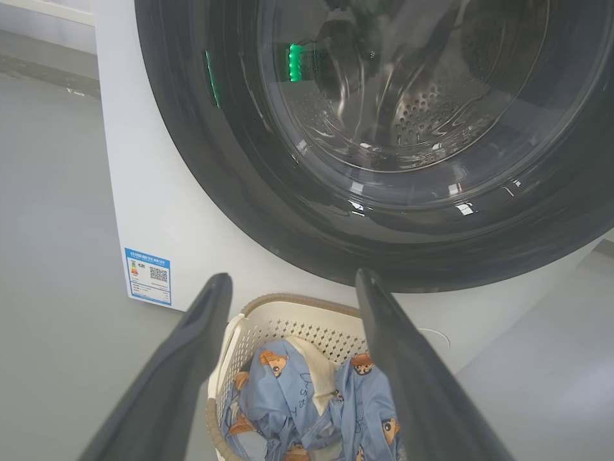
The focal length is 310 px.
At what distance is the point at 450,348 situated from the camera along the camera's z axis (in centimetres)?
50.8

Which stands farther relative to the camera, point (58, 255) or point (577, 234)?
point (58, 255)

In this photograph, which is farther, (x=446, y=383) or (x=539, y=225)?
(x=539, y=225)

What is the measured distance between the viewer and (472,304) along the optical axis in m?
0.45

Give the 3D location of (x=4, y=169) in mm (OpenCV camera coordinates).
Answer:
(-703, -142, 709)

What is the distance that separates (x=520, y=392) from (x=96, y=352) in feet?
2.51

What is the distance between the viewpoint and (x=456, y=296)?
0.44m

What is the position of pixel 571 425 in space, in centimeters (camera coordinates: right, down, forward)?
(51.1, 37.5, 57.3)

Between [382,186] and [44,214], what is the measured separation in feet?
2.23

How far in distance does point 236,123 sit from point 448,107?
0.735ft

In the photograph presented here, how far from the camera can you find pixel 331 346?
1.633 feet

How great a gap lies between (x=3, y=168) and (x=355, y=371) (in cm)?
89.2

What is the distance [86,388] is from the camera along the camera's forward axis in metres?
0.41

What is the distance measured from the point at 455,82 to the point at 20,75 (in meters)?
1.46

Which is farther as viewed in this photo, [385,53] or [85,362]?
[85,362]

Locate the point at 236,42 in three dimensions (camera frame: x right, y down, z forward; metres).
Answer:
(-0.062, -0.167, 0.286)

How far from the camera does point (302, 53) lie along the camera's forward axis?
317mm

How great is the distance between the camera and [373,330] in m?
0.09

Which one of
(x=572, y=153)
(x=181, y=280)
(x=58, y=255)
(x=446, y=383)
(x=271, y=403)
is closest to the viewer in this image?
(x=446, y=383)

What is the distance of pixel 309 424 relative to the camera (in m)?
0.39

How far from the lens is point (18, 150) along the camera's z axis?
30.79 inches

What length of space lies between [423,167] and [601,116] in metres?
0.16

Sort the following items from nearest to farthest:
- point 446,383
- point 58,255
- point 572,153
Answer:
1. point 446,383
2. point 572,153
3. point 58,255
